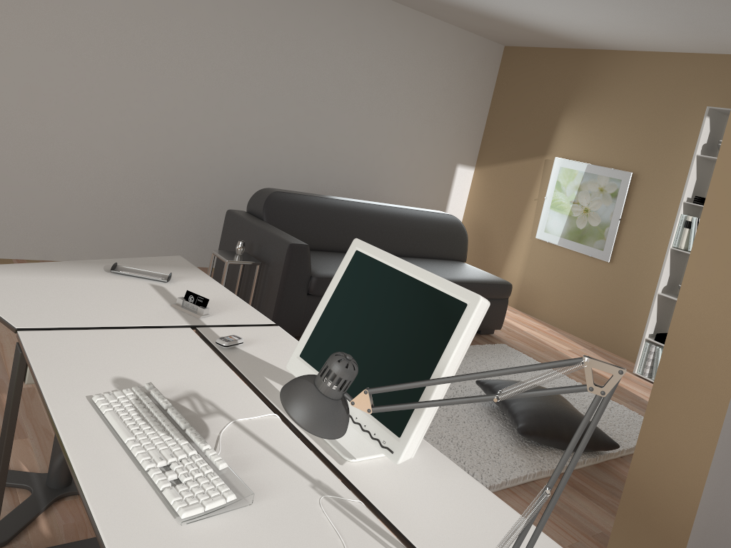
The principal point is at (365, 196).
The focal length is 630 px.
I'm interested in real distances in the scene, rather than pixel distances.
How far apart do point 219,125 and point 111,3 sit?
3.92 feet

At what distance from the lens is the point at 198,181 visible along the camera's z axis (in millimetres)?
5060

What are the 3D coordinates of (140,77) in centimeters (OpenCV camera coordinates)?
(-165, -88, 462)

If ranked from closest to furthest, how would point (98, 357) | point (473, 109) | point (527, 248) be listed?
point (98, 357) < point (527, 248) < point (473, 109)

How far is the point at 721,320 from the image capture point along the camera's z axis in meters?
2.13

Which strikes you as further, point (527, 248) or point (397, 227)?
point (527, 248)

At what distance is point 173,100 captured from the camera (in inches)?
189

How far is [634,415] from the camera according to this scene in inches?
156

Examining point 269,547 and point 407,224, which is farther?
point 407,224

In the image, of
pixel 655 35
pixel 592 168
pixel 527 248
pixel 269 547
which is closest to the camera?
pixel 269 547

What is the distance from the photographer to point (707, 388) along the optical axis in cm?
214

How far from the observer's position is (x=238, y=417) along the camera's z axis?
1.47 metres

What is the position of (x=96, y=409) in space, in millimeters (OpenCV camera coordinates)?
(-584, 463, 1360)

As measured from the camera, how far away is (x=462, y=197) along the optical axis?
6925 mm

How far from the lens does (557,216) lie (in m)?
6.02

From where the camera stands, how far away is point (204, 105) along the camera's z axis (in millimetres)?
4958

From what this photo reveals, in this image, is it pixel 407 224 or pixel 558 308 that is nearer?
pixel 407 224

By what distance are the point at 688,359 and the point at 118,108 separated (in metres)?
3.96

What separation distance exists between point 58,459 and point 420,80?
485cm

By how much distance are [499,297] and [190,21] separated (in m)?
3.22

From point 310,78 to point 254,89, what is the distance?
1.79 ft

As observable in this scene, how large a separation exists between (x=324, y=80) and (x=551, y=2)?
79.0 inches

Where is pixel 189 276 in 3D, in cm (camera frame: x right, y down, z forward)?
(-70, 32, 249)
